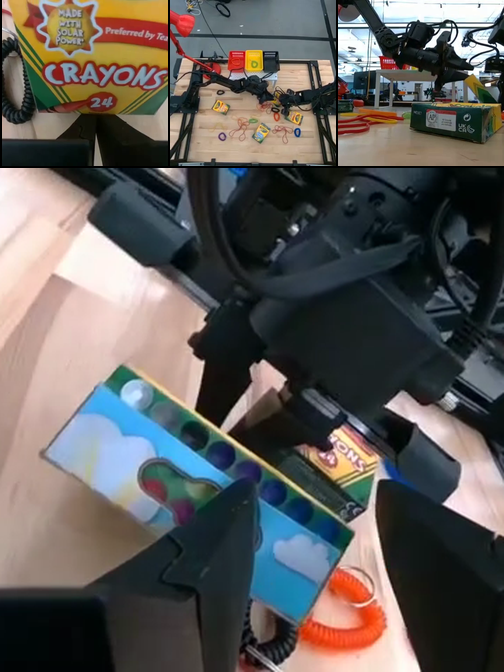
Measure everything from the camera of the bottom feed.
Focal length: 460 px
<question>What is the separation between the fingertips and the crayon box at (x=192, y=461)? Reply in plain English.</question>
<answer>The crayon box at (x=192, y=461) sits 3.4 centimetres from the gripper's fingertips.</answer>
